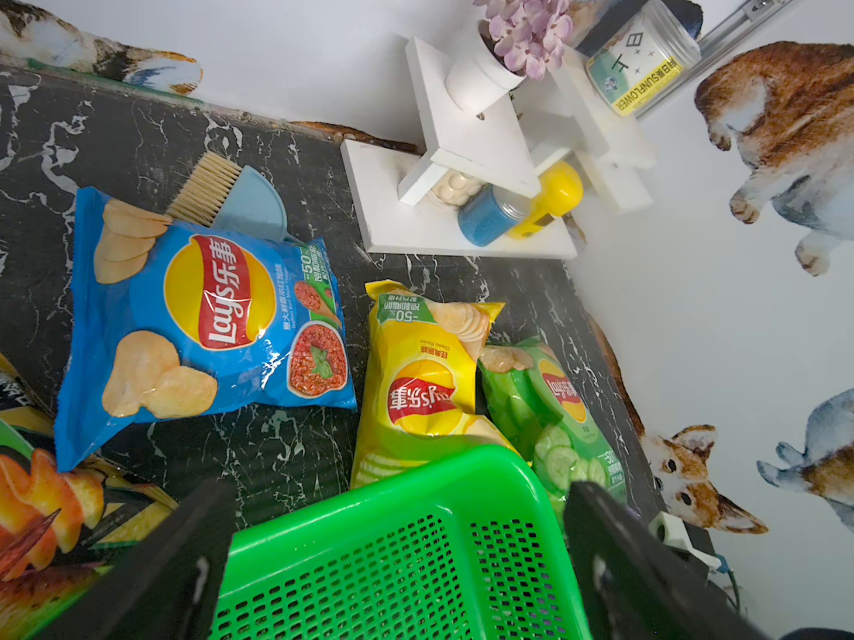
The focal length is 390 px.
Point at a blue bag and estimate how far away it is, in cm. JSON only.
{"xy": [222, 293], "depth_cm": 27.5}
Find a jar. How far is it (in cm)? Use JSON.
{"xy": [651, 49], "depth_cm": 41.6}
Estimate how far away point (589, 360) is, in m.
0.654
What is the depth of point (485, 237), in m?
0.565
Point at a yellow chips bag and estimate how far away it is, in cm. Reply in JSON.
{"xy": [421, 424], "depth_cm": 34.0}
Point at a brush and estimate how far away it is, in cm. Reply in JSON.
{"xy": [199, 203], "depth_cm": 37.7}
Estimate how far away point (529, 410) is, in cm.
43.3
